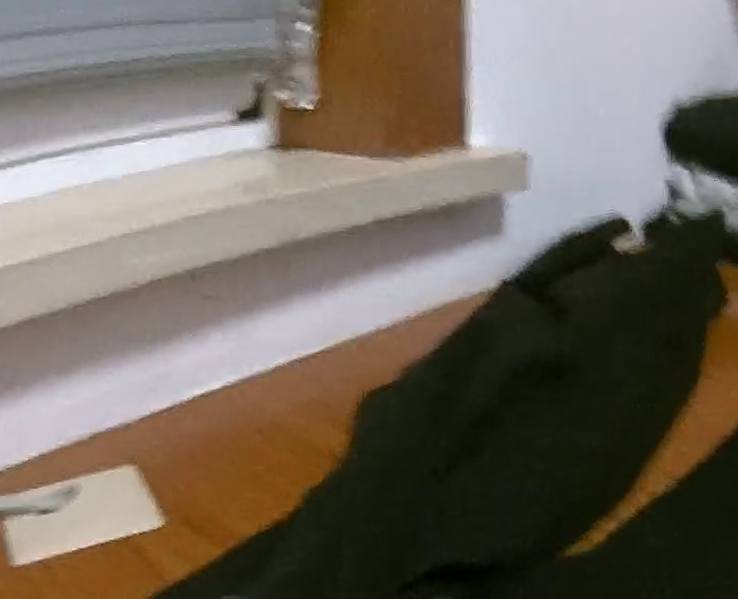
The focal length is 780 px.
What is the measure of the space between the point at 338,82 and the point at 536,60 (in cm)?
19.1

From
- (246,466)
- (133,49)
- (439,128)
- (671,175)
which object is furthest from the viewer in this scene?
(671,175)

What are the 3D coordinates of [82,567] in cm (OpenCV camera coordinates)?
(-11.6, 10.6, 28.8)

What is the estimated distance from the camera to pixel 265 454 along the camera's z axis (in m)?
0.38

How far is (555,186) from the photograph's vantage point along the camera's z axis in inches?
25.78

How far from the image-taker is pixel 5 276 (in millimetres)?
301

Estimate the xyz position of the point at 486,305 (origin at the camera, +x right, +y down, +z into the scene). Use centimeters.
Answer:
(8.0, 0.3, 53.6)

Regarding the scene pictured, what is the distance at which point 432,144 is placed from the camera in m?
0.51

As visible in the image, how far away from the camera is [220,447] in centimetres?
38.1

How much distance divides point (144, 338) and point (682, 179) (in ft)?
2.05

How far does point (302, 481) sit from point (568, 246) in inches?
14.10

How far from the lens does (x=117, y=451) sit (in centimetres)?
37.5

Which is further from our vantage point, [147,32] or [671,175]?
[671,175]

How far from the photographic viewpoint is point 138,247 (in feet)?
1.14

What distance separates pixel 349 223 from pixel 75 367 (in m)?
0.17

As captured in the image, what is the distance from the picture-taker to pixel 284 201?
1.325 feet

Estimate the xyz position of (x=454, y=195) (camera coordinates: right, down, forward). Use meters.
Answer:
(0.055, -0.068, 0.502)

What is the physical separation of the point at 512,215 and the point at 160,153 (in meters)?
0.28

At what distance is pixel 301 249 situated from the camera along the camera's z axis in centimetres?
47.0

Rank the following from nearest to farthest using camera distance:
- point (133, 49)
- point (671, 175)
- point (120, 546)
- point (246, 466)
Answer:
1. point (120, 546)
2. point (246, 466)
3. point (133, 49)
4. point (671, 175)

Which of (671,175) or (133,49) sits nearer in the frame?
(133,49)

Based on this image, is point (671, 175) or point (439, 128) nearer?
point (439, 128)

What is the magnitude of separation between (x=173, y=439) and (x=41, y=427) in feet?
0.23
